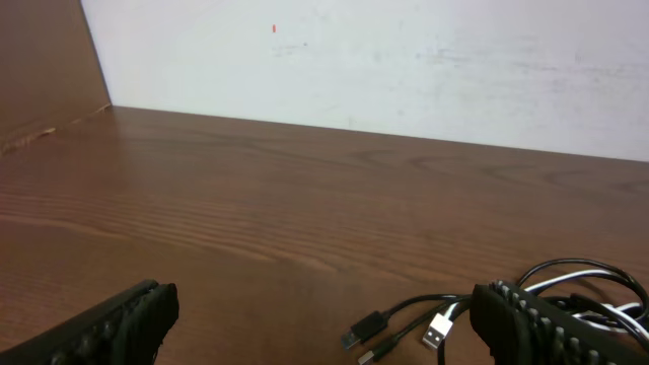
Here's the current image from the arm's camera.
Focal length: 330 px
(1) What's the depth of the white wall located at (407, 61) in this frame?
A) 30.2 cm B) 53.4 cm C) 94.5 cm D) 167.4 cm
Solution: B
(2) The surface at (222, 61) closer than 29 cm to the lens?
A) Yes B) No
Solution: B
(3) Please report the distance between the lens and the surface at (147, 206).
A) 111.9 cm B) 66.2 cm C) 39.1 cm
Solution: C
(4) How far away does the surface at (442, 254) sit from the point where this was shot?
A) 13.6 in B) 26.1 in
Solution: A
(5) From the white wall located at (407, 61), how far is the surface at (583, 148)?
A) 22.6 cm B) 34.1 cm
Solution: B
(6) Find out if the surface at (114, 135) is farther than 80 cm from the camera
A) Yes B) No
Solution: B
